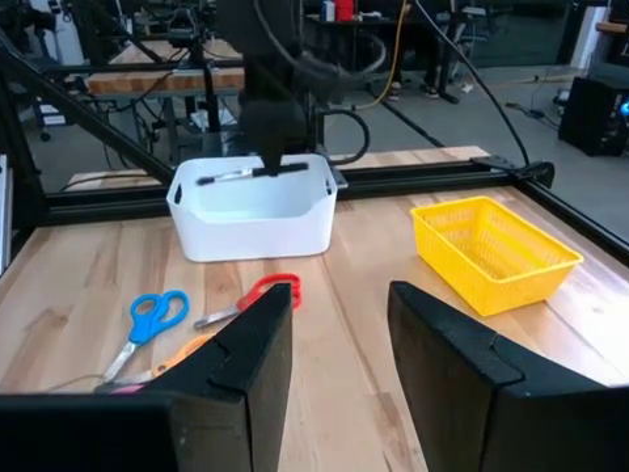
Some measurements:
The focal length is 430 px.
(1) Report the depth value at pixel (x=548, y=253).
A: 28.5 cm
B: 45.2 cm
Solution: B
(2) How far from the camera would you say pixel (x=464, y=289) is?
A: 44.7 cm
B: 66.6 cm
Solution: A
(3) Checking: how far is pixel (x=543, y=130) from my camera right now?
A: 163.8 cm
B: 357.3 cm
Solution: B
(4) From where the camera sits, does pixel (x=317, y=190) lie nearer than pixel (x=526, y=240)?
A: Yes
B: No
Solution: B
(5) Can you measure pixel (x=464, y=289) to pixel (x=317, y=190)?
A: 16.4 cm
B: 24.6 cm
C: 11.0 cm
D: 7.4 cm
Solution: B
